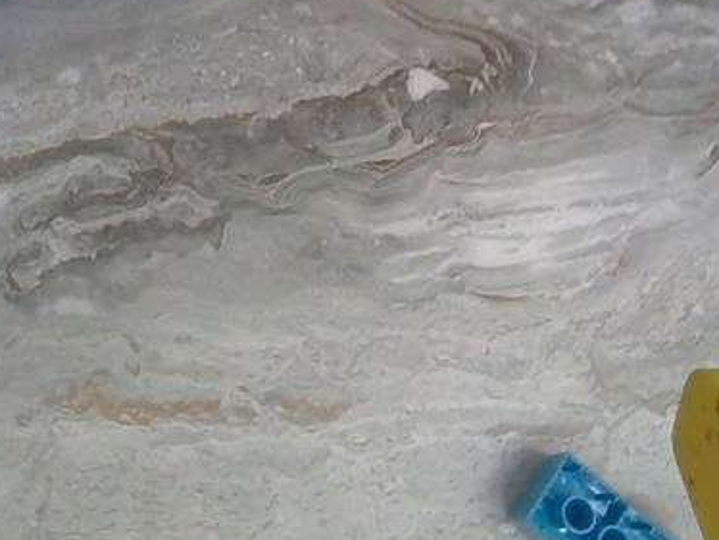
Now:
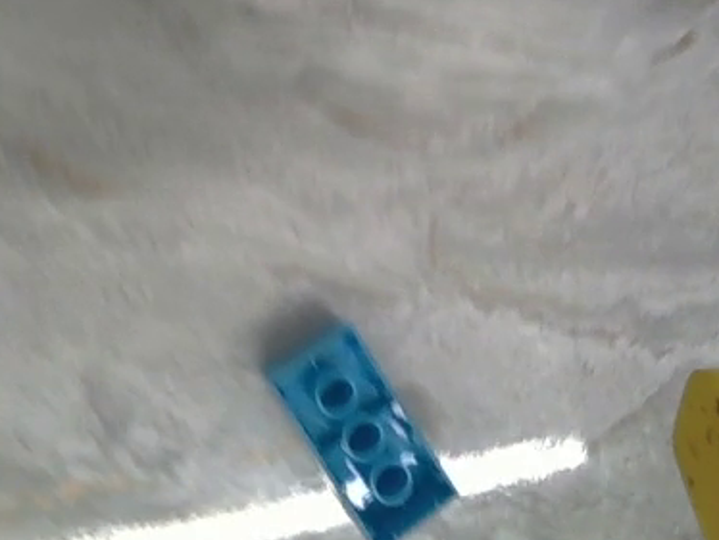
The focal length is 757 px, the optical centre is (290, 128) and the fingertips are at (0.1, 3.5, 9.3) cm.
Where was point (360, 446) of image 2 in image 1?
out of view
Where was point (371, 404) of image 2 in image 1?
[610, 514]
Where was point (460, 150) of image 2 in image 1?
[586, 292]
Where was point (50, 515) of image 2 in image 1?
out of view
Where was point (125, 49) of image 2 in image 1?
[317, 298]
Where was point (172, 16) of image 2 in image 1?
[341, 264]
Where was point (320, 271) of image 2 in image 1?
[521, 423]
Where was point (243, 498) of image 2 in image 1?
out of view
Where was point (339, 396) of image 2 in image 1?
[581, 515]
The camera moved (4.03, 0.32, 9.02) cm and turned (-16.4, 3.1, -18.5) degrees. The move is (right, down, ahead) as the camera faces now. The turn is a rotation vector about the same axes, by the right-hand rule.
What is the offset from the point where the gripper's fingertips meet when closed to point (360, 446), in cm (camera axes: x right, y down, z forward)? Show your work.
Match in image 1: out of view, so can't triangulate
Estimated depth ≈ 23.3 cm
Right of the camera = (x − centre x) × depth / focal length = (360 − 290) × 23.3 / 757 = 2.2 cm
Down from the camera = (y − centre y) × depth / focal length = (446 − 128) × 23.3 / 757 = 9.8 cm
Offset = (right, down, depth) − fingertips = (2.2, 9.8, 23.3) − (0.1, 3.5, 9.3) = (2.1, 6.3, 14.0) cm
Between the fingers? no
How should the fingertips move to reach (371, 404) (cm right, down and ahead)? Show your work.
Match in image 1: (610, 514)
Lens distortion: small
Without the rotation = (610, 514) rotated by (16.4, -3.1, 18.5) degrees = (443, 332)
Shift in x = 443 − 371 = 72 px
Pixels from centre = 443 − 290 = 153 px
Depth = (focal length × move right − pixels from centre × move ahead) / shift = (757 × 4.03 − 153 × 9.02) / 72 = (3050.71 − 1380.06) / 72 = 1670.65 / 72 = 23.2 cm
Right of the camera = (x − centre x) × depth / focal length = (371 − 290) × 23.2 / 757 = 2.5 cm
Down from the camera = (y − centre y) × depth / focal length = (404 − 128) × 23.2 / 757 = 8.5 cm
Offset = (right, down, depth) − fingertips = (2.5, 8.5, 23.2) − (0.1, 3.5, 9.3) = (2.4, 5.0, 13.9) cm
Between the fingers? no
